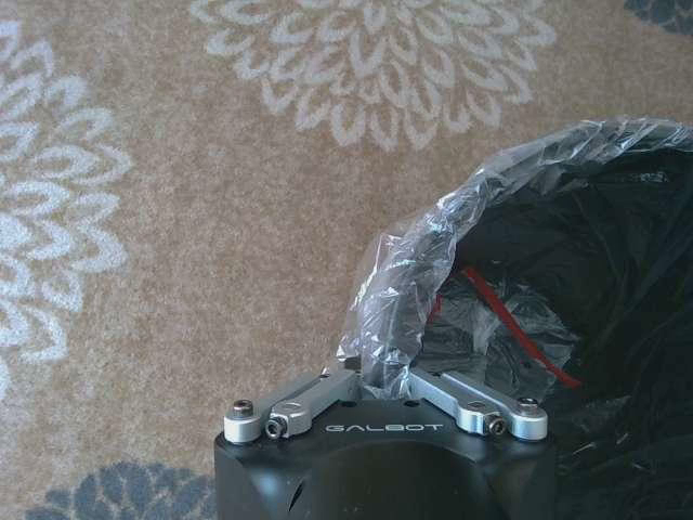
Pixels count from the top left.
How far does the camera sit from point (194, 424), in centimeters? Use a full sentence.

The estimated depth of point (194, 424) from the camera is 38.6 cm.

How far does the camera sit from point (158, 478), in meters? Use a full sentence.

Measured from the camera, point (158, 478) is 0.374 m away.

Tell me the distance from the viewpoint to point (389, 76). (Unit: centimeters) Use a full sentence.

The z-distance from the camera to point (389, 76) is 49.2 cm.

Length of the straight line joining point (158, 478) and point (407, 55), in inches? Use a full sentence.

The real-world distance between point (158, 478) and point (407, 55) is approximately 20.2 in.

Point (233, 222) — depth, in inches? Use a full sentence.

Point (233, 222) is at a depth of 17.0 in.

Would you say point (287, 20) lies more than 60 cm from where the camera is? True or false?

false

